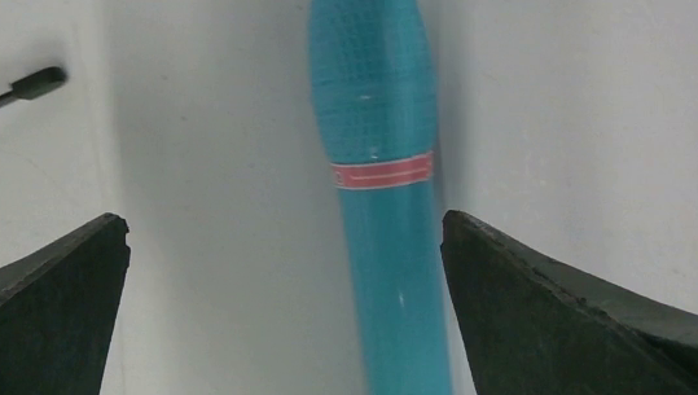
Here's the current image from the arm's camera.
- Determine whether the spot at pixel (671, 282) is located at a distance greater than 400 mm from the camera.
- No
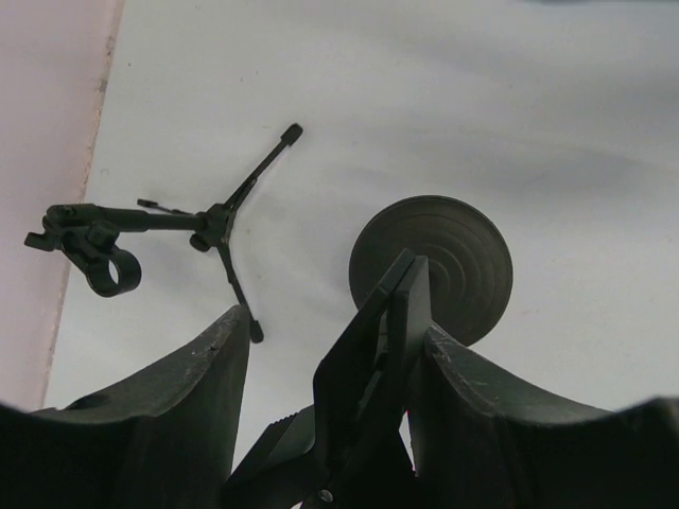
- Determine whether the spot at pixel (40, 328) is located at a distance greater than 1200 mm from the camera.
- No
